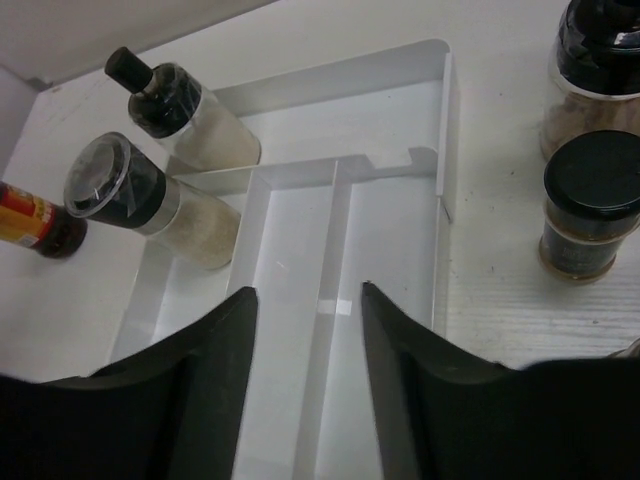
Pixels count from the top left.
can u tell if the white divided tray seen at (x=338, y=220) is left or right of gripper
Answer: right
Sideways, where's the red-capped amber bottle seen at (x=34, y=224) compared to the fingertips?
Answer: left by 30.9 centimeters
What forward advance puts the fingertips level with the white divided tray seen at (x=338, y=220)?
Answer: approximately 13.0 centimeters
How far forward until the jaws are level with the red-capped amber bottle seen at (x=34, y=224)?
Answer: approximately 21.1 centimeters
